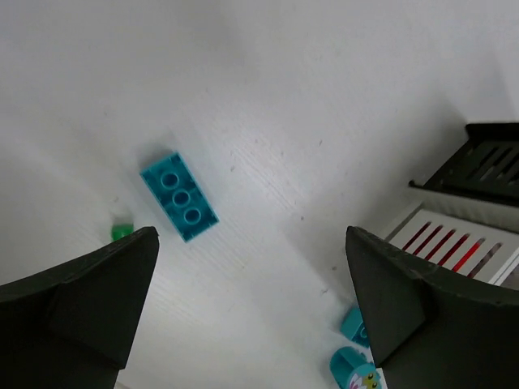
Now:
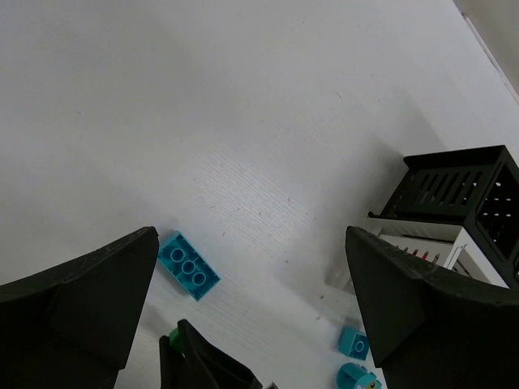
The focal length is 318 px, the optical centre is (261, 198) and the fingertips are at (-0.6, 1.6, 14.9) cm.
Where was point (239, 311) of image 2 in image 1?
[235, 265]
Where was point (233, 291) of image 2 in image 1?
[231, 240]
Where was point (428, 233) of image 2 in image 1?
[485, 217]
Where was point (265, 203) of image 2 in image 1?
[291, 141]
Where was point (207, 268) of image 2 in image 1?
[205, 204]
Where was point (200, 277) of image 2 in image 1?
[194, 214]
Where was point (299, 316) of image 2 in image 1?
[303, 285]
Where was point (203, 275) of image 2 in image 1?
[199, 212]
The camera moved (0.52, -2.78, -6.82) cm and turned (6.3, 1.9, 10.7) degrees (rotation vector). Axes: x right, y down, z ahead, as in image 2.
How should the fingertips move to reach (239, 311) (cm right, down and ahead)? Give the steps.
Same point in image 1: (235, 265)
Lens distortion: small
Without the rotation = (235, 265) rotated by (-6.3, -1.9, -10.7) degrees = (240, 307)
Parallax in y = 307 − 311 = -4 px, too small to triangulate
Depth ≈ 34.4 cm
Right of the camera = (x − centre x) × depth / focal length = (239 − 261) × 34.4 / 318 = -2.4 cm
Down from the camera = (y − centre y) × depth / focal length = (311 − 198) × 34.4 / 318 = 12.2 cm
From the fingertips = (right, down, depth) − fingertips = (-2.4, 12.2, 34.4) − (-0.6, 1.6, 14.9) = (-1.8, 10.6, 19.5) cm
Between the fingers? no
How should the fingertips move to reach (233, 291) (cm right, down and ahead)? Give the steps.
Same point in image 1: (231, 240)
Lens distortion: small
Without the rotation = (231, 240) rotated by (-6.3, -1.9, -10.7) degrees = (231, 282)
Parallax in y = 282 − 291 = -9 px, too small to triangulate
Depth ≈ 34.1 cm
Right of the camera = (x − centre x) × depth / focal length = (233 − 261) × 34.1 / 318 = -3.0 cm
Down from the camera = (y − centre y) × depth / focal length = (291 − 198) × 34.1 / 318 = 10.0 cm
From the fingertips = (right, down, depth) − fingertips = (-3.0, 10.0, 34.1) − (-0.6, 1.6, 14.9) = (-2.4, 8.4, 19.2) cm
Between the fingers? no
